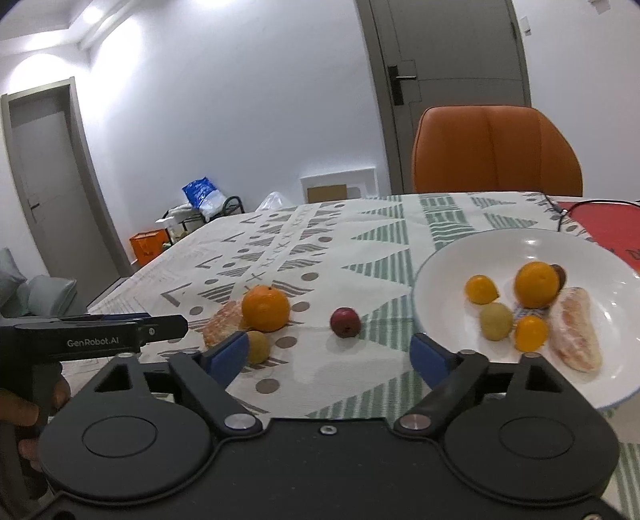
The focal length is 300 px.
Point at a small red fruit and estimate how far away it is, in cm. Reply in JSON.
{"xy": [345, 322], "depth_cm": 22.3}
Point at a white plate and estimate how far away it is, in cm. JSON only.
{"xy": [440, 264], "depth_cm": 23.4}
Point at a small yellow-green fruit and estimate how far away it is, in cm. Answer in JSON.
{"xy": [257, 346], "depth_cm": 21.7}
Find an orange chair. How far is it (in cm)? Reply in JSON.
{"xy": [496, 150], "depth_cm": 64.1}
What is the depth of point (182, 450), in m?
0.043
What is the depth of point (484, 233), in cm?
25.4
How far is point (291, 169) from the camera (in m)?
1.755
